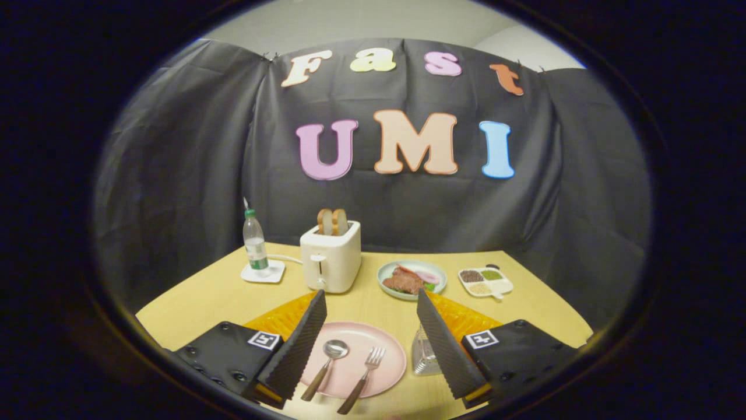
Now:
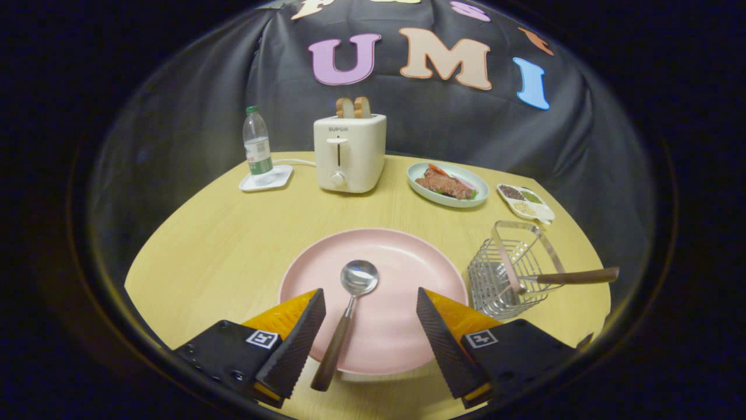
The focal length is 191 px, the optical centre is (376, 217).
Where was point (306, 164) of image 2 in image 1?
[296, 261]
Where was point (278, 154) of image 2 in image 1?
[271, 247]
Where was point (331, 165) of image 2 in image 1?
[315, 273]
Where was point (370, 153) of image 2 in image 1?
[346, 263]
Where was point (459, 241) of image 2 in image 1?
[413, 328]
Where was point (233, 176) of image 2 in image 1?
[233, 261]
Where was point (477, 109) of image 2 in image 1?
[444, 196]
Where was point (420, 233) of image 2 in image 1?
[382, 324]
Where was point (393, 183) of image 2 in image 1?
[366, 281]
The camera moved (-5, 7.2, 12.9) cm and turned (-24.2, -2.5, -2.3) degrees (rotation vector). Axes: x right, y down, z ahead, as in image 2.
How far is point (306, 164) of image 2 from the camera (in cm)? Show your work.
Same point in image 1: (296, 261)
Lens distortion: too large to triangulate
Depth by eye: about 53.5 cm
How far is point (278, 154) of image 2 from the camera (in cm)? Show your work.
Same point in image 1: (271, 247)
Lens distortion: too large to triangulate
Depth by eye: about 63.2 cm
